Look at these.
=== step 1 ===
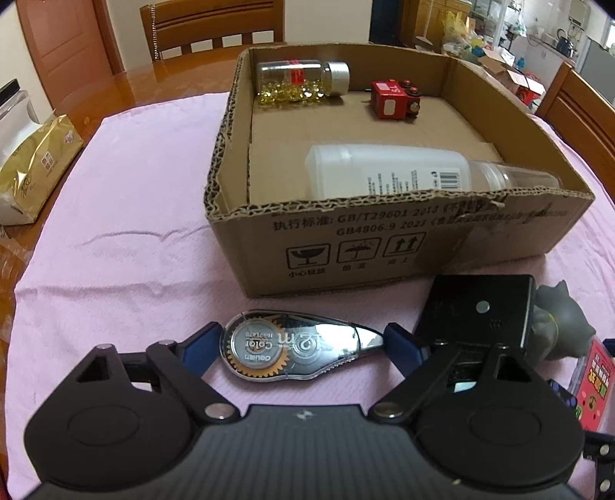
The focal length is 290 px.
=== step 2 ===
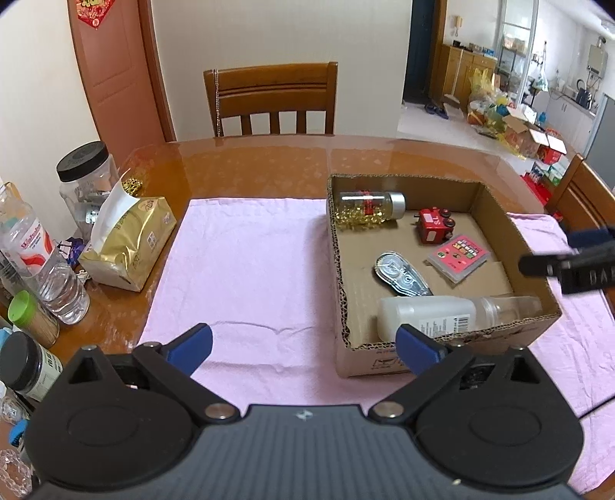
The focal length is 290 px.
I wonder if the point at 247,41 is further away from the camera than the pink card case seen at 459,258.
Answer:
yes
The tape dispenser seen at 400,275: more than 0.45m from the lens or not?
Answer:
no
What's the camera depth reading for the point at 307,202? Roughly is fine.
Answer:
Maybe 0.43m.
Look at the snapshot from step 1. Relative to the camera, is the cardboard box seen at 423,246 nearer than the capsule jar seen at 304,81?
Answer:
yes
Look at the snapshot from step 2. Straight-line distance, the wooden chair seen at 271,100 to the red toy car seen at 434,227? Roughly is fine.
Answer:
The distance is about 0.62m.
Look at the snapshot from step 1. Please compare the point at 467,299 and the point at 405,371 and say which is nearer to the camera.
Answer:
The point at 405,371 is closer.
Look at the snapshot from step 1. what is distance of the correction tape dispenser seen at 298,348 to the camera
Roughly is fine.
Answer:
Around 0.13m.
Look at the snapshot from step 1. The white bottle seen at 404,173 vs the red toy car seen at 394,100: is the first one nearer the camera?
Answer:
yes
